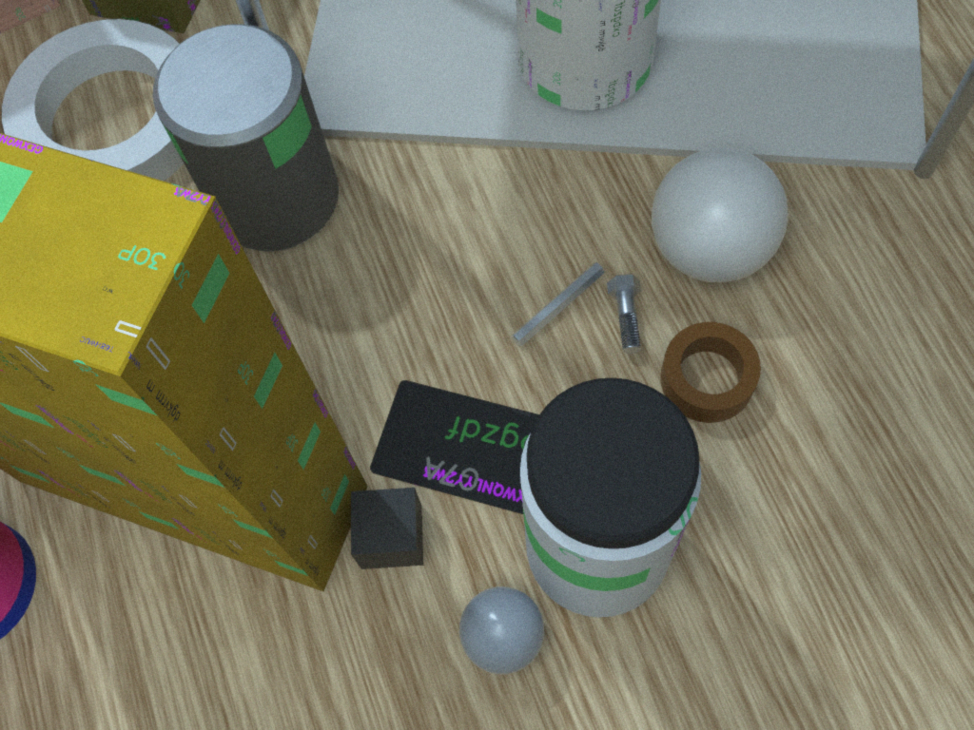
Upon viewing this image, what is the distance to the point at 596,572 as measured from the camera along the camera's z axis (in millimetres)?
432

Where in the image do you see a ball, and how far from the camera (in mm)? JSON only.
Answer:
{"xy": [501, 630], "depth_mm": 486}

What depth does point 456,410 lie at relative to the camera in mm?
571

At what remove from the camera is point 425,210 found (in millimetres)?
621

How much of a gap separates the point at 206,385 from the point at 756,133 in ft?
1.31

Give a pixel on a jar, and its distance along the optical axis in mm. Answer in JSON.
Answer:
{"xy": [607, 493], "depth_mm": 401}

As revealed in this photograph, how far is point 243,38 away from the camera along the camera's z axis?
53.8 cm

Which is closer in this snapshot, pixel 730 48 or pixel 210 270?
pixel 210 270

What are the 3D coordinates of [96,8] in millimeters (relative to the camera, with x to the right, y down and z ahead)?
(-246, -225, 682)

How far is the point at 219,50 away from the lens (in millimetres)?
536

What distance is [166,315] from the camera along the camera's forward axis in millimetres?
297

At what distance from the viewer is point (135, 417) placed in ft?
1.06

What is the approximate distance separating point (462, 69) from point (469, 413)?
0.22 meters

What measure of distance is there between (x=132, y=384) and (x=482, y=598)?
25.0 cm

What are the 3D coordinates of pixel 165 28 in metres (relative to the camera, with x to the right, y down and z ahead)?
(-0.202, -0.212, 0.681)

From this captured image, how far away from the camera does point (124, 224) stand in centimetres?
30.0

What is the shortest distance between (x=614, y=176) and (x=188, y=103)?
0.24 metres

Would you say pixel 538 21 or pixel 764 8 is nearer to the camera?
pixel 538 21

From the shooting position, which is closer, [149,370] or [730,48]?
[149,370]
